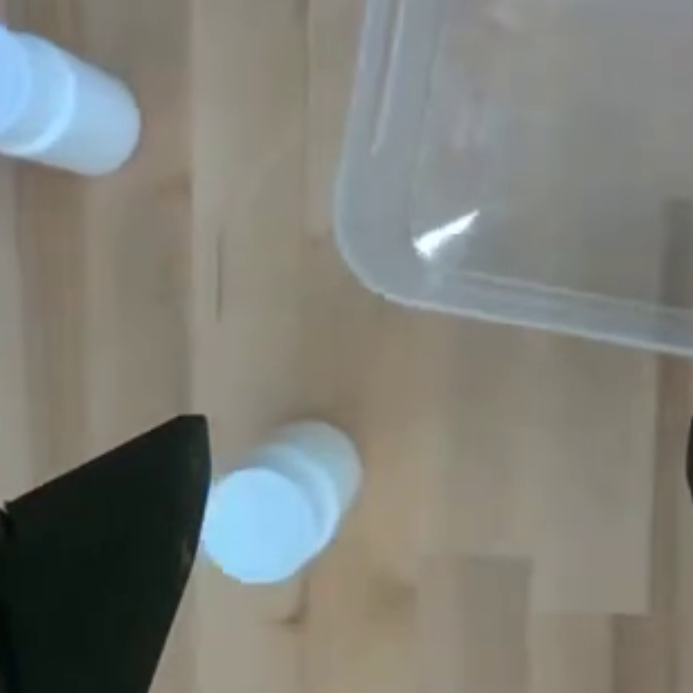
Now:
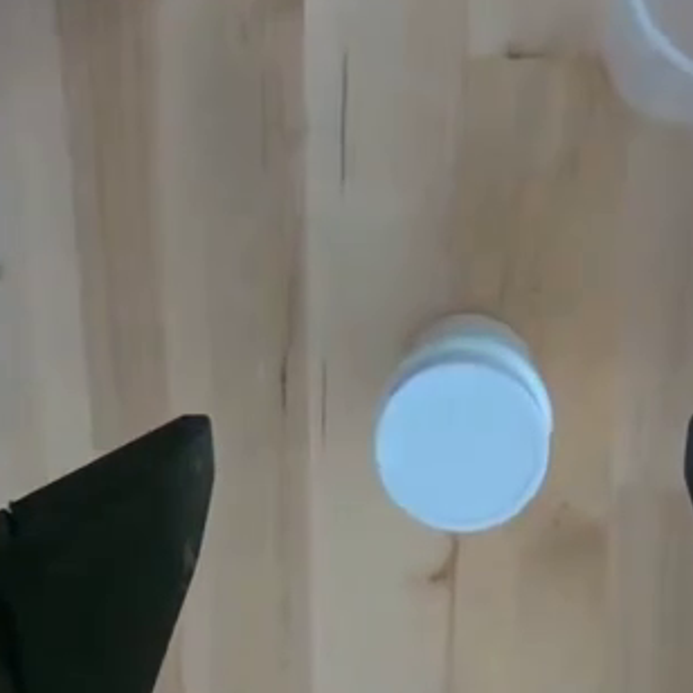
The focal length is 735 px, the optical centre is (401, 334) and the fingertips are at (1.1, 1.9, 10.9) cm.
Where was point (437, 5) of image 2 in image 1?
[284, 198]
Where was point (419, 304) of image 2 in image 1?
[275, 410]
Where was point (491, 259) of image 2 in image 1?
[327, 379]
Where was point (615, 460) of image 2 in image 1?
[419, 535]
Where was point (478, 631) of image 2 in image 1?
[323, 665]
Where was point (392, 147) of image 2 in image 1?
[254, 296]
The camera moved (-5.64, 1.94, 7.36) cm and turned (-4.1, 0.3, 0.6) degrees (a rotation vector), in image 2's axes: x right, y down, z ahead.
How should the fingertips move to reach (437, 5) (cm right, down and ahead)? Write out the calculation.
Match in image 1: (284, 198)
Lens distortion: small
Corrected for the turn = (284, 198) rotated by (4.1, -0.3, -0.6) degrees = (276, 144)
Disparity in x = 276 - 437 = -161 px
Pixels from centre = 276 - 401 = -125 px
Depth = (focal length * move right - pixels from centre * move ahead) / disparity = (735 * (-5.64) - (-125) * 7.36) / (-161) = (-4145.4 - (-920)) / (-161) = -3225.4 / (-161) = 20.0 cm
Right of the camera = (x - centre x) * depth / focal length = (437 - 401) * 20.0 / 735 = 1.0 cm
Down from the camera = (y - centre y) * depth / focal length = (5 - 334) * 20.0 / 735 = -9.0 cm
From the fingertips = (right, down, depth) - fingertips = (1.0, -9.0, 20.0) - (1.1, 1.9, 10.9) = (-0.1, -10.9, 9.1) cm
Between the fingers? no
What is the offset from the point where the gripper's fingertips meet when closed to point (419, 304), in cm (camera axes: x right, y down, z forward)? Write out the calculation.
Match in image 1: (275, 410)
Lens distortion: small
Corrected for the turn = (275, 410) rotated by (4.1, -0.3, -0.6) degrees = (272, 359)
Disparity in x = 272 - 419 = -147 px
Pixels from centre = 272 - 401 = -129 px
Depth = (focal length * move right - pixels from centre * move ahead) / disparity = (735 * (-5.64) - (-129) * 7.36) / (-147) = (-4145.4 - (-949.44)) / (-147) = -3195.96 / (-147) = 21.7 cm
Right of the camera = (x - centre x) * depth / focal length = (419 - 401) * 21.7 / 735 = 0.5 cm
Down from the camera = (y - centre y) * depth / focal length = (304 - 334) * 21.7 / 735 = -0.9 cm
From the fingertips = (right, down, depth) - fingertips = (0.5, -0.9, 21.7) - (1.1, 1.9, 10.9) = (-0.6, -2.8, 10.8) cm
Between the fingers? no
